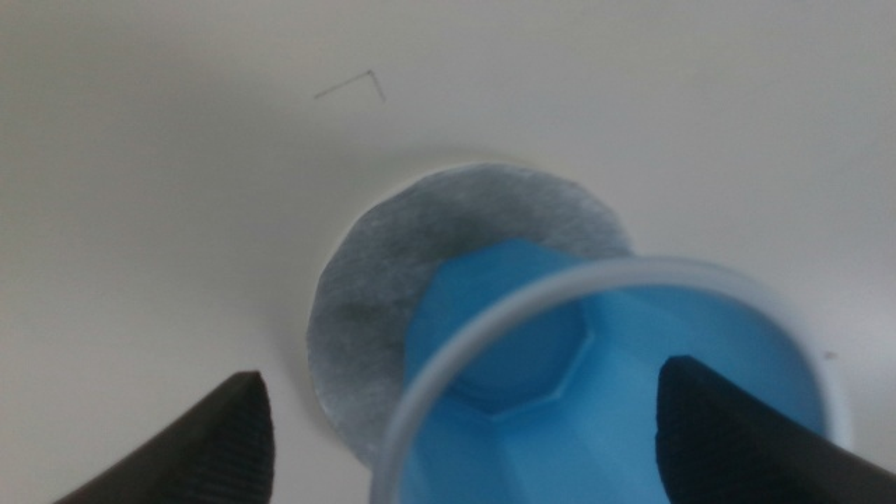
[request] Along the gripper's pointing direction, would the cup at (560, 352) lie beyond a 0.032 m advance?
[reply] yes
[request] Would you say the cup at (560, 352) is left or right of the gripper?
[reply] To line up with the cup at (560, 352), the gripper must shift right.
